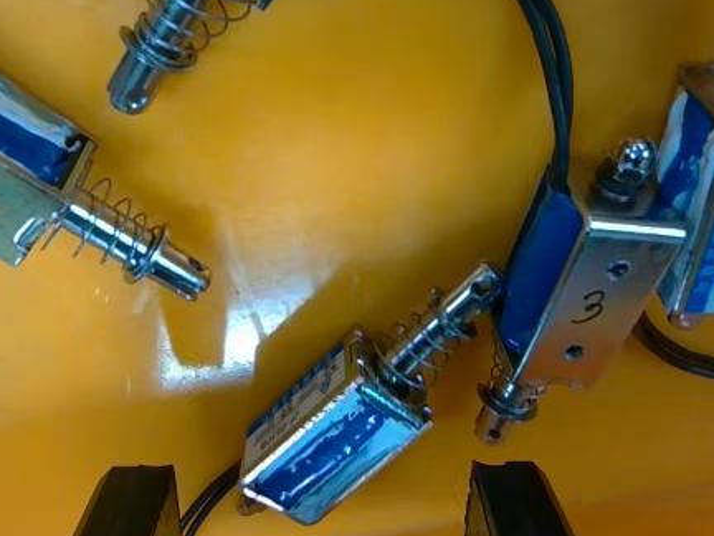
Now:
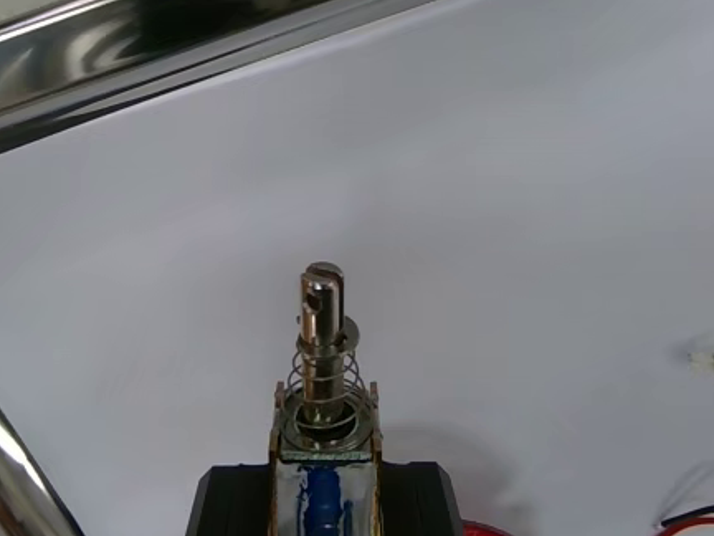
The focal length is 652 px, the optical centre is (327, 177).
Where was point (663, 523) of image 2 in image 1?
out of view
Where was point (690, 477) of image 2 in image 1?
out of view
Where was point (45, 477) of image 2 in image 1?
out of view
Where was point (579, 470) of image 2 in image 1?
out of view
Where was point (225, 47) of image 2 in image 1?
out of view
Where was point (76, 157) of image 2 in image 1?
out of view
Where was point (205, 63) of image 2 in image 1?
out of view
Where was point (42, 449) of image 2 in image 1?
out of view
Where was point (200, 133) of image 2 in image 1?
out of view
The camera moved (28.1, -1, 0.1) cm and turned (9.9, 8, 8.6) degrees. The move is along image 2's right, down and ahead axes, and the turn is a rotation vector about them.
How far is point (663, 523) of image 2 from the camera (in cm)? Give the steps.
Same point in image 1: out of view, so can't triangulate
Depth by eye: about 19.3 cm
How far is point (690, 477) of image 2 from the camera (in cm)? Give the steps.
Same point in image 1: out of view, so can't triangulate
Depth by eye: about 18.9 cm
